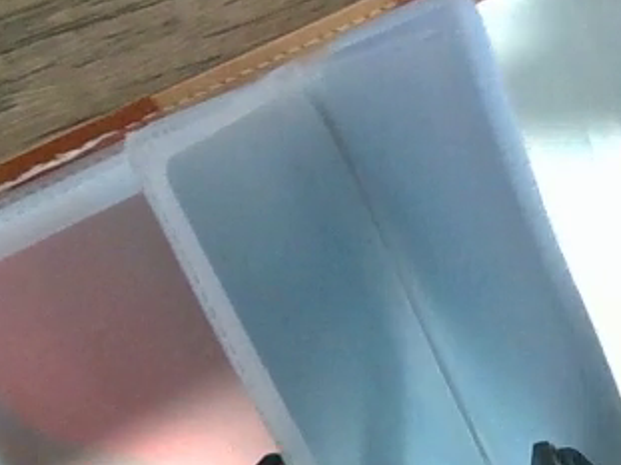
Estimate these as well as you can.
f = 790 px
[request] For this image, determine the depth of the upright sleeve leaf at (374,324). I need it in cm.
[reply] ~11 cm
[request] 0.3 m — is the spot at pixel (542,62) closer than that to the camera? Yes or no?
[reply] yes
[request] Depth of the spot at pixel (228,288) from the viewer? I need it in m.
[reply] ~0.08 m
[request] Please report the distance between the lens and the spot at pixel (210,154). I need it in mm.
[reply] ~87 mm
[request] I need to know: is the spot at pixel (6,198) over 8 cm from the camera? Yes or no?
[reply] yes
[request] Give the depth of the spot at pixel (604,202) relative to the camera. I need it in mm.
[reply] ~145 mm
